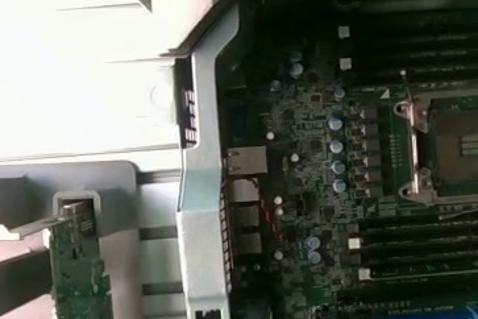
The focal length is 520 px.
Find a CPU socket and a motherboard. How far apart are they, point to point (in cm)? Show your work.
CPU socket: at (468, 135), depth ≈ 34.8 cm
Motherboard: at (453, 181), depth ≈ 34.9 cm
Difference in the image plane ≈ 3.2 cm
Depth difference = 34.9 − 34.8 = 0.1 cm
Distance = √(difference in the image plane² + depth difference²) = √(3.2² + 0.1²) = 3.2 cm
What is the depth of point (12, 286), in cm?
31.6
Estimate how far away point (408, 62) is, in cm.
34.5
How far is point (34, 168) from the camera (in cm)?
36.2
